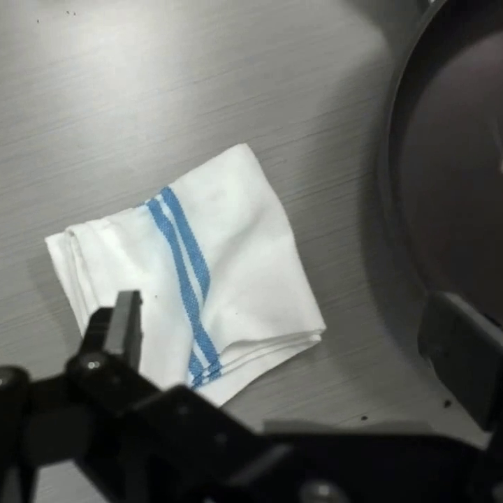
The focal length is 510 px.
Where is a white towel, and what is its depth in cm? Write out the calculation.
Location: (199, 249)
Opposite edges: (148, 201), (240, 390)
Size in pixels = √((240 − 148)² + (390 − 201)²) = 210 px
Physical size ≈ 15.4 cm
Depth = focal length × physical size ÷ size in pixels = 510 × 15.4 ÷ 210 = 37.4 cm
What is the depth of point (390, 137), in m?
0.358
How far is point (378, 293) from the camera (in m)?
0.388
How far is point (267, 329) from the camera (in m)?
0.372
